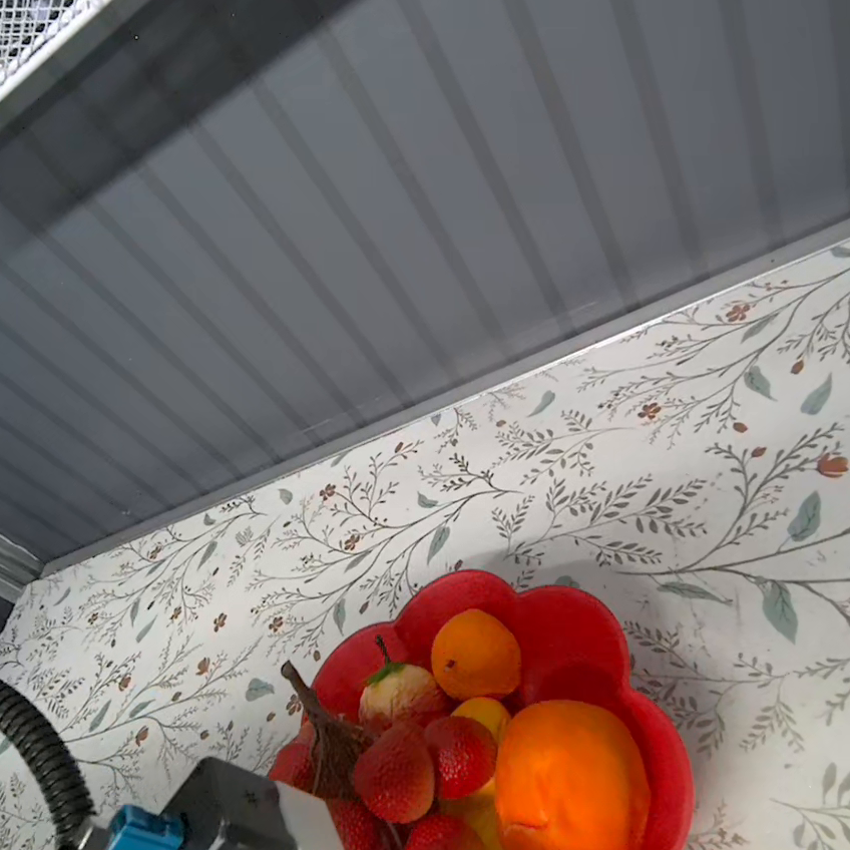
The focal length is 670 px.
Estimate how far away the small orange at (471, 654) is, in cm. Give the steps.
Physical size ≈ 4.9 cm
Edge pixels: (431, 654), (519, 654)
Size in pixels = 519 − 431 = 88 px
Depth = focal length × physical size / size in pixels = 670 × 4.9 / 88 = 37.3 cm
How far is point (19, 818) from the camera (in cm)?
60.8
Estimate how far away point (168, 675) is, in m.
0.606
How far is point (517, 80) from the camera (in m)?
0.442
